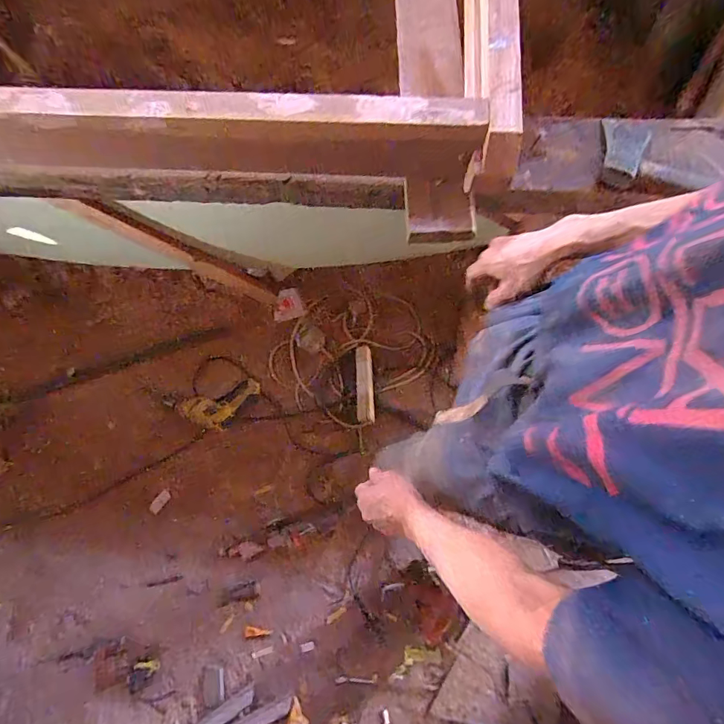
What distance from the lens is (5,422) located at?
1.237 meters

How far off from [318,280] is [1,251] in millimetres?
877

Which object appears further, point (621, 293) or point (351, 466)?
point (351, 466)

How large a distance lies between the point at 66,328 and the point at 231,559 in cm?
84.1

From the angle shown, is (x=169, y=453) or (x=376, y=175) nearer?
(x=376, y=175)

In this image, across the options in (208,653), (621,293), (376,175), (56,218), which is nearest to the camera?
(621,293)

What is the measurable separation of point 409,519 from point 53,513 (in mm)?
1263

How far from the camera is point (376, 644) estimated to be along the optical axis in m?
1.225

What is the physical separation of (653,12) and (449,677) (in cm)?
143.9

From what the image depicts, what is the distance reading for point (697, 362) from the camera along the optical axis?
0.808 ft

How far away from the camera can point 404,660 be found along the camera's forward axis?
1.204 meters

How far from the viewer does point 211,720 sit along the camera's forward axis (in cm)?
118.4

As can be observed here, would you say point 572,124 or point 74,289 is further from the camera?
point 74,289

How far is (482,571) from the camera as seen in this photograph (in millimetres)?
408

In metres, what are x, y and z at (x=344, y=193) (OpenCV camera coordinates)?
(-0.031, -0.277, 0.723)

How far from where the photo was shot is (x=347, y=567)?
1.281 metres

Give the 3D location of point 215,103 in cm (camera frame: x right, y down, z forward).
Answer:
(-18.9, -33.0, 55.8)

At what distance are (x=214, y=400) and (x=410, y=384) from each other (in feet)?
2.087

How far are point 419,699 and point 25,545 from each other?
1.213m

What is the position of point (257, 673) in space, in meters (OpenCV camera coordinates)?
(-0.295, 0.871, 1.219)

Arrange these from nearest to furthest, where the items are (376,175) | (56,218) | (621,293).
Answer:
(621,293) < (376,175) < (56,218)

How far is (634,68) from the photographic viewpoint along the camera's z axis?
2.139 feet

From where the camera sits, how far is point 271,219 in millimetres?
1192
